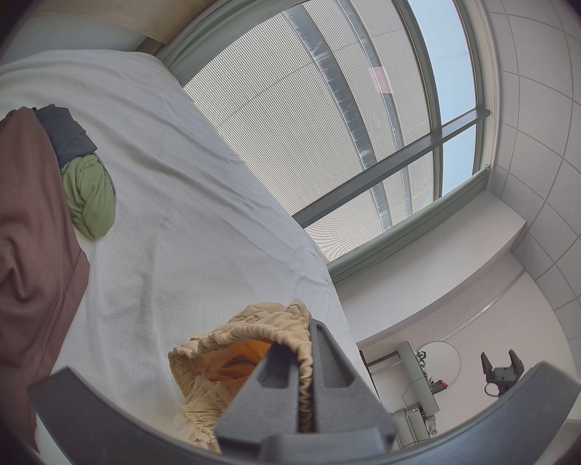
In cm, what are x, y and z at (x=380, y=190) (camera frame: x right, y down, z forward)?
(85.6, -40.2, 150.0)

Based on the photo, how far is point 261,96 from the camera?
0.922m

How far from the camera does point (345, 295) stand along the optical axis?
6.749 feet

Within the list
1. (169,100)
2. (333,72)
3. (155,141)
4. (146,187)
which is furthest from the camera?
(333,72)

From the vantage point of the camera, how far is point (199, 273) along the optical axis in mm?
337

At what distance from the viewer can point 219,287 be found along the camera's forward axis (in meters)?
0.367

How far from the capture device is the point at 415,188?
1.578 meters

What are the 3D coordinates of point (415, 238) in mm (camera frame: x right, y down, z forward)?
(1589, 76, 1878)

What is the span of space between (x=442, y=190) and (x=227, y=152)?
2.422 meters

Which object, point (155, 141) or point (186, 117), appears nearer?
point (155, 141)

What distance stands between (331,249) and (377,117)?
4.504 feet

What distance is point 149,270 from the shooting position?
24.1 centimetres

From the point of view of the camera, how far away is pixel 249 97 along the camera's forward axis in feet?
2.992

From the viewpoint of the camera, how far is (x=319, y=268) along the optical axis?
1280 millimetres

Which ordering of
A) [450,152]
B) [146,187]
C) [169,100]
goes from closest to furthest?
1. [146,187]
2. [169,100]
3. [450,152]

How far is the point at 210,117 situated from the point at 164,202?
3.026 ft

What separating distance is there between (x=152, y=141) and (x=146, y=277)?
1.215 feet

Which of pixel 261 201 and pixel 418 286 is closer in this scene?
pixel 261 201

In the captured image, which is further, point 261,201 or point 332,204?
point 332,204

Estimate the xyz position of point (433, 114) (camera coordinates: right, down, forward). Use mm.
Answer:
(1317, -1109, 1087)

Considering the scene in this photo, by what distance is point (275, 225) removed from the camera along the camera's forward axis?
3.054 ft

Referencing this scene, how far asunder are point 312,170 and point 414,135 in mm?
1082
